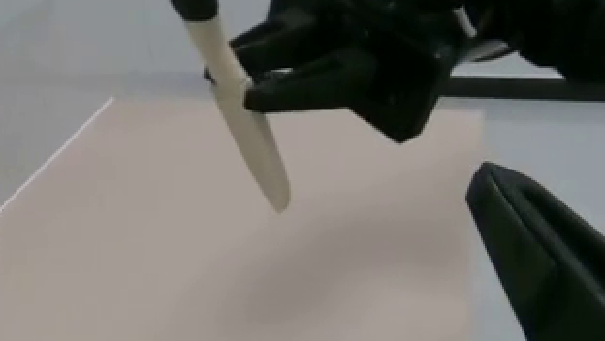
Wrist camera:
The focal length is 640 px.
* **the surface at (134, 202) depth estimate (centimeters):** 80.2
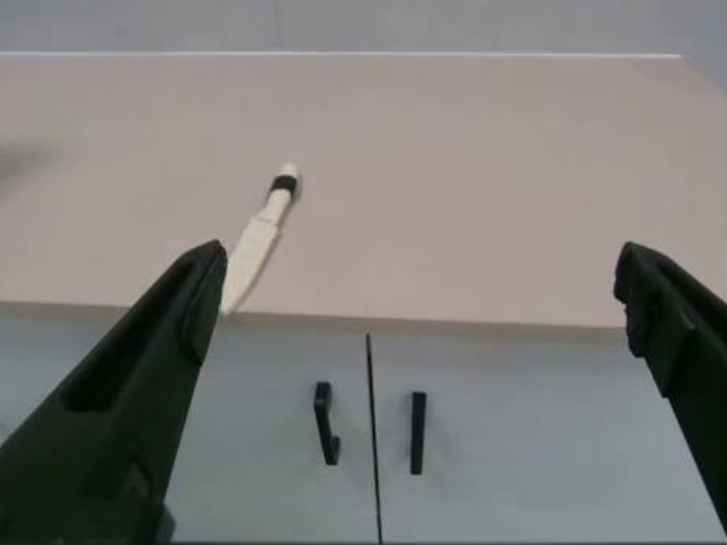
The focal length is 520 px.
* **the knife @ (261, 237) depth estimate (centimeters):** 40.3
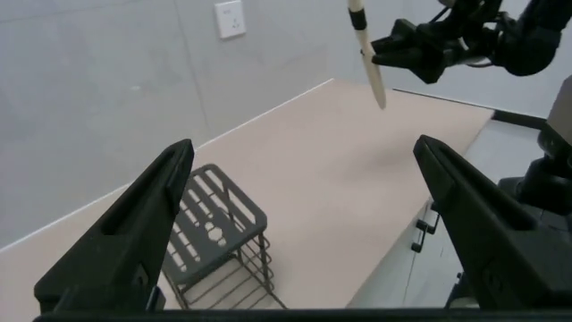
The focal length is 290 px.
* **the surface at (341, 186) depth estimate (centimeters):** 63.1
